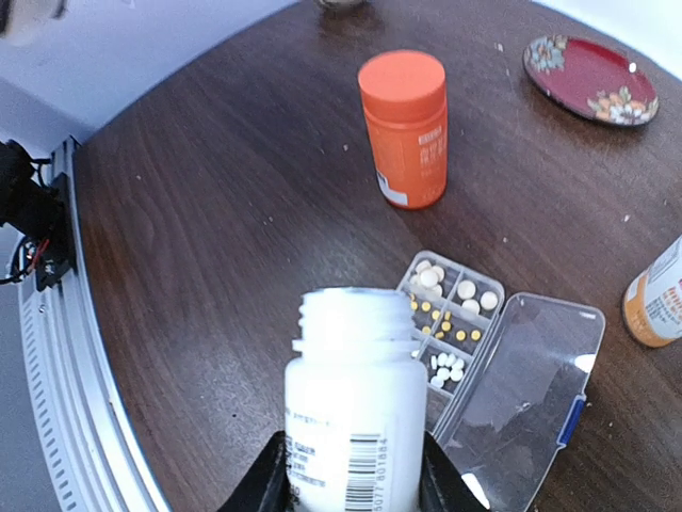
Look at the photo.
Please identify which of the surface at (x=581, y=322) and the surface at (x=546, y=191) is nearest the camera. Should be the surface at (x=581, y=322).
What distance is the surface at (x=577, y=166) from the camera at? 262 mm or so.
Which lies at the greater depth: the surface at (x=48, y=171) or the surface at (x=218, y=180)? The surface at (x=48, y=171), I'd say.
